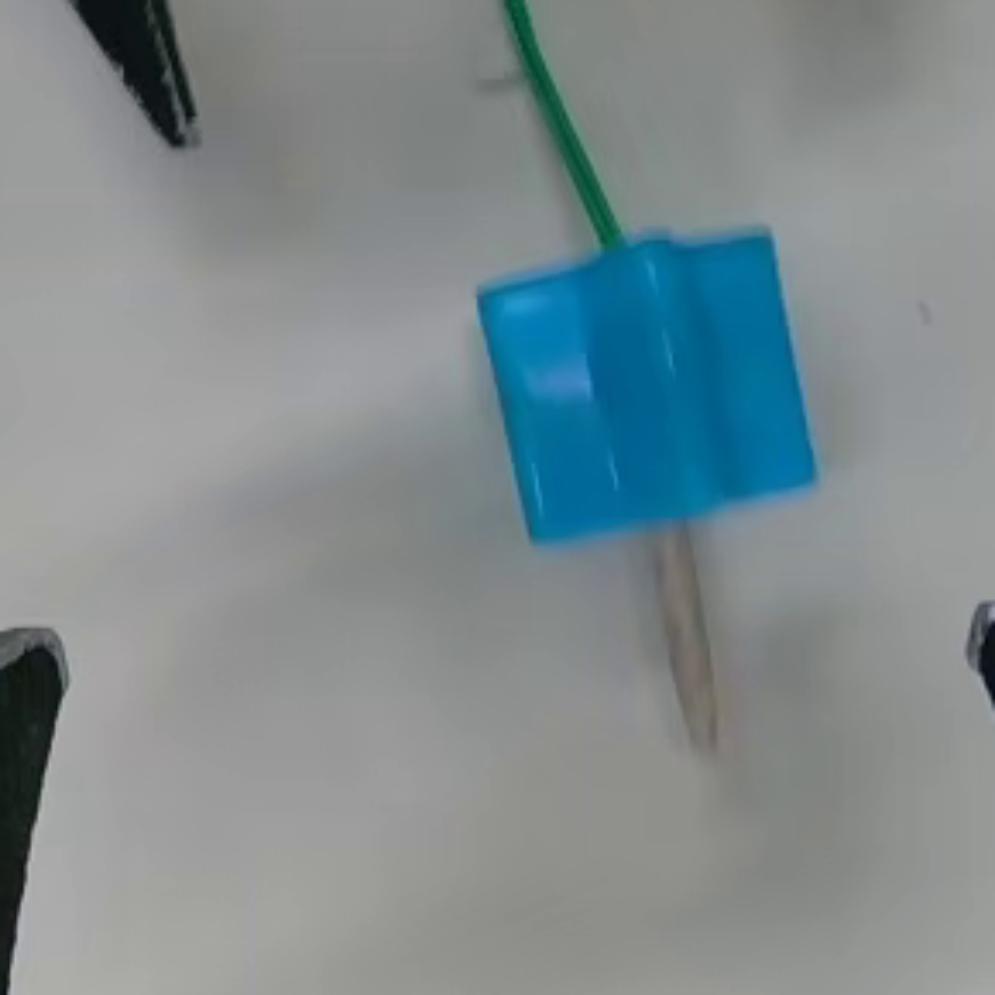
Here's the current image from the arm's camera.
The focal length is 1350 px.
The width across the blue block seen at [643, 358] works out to 31 mm.
